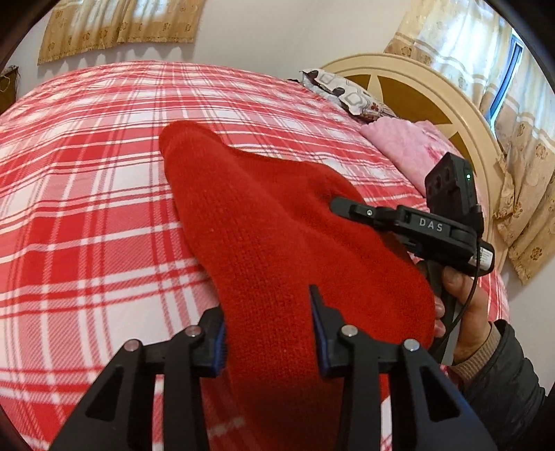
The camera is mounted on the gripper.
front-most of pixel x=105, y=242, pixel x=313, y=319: pixel x=313, y=319
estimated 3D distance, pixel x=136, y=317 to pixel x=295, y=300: 11cm
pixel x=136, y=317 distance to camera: 11cm
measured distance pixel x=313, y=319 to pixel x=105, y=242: 17cm
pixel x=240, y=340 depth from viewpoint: 8cm
